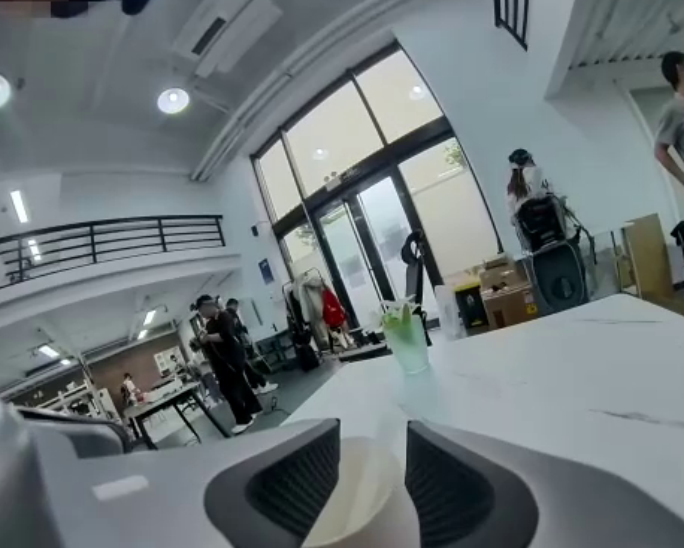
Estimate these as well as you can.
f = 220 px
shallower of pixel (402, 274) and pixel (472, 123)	pixel (472, 123)
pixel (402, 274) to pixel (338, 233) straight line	4.3 feet
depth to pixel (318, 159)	12.6 feet
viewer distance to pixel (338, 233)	12.7 feet
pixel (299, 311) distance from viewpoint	12.8 feet
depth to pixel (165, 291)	15.4 feet
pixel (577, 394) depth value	0.5 feet
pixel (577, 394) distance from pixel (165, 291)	20.7 feet
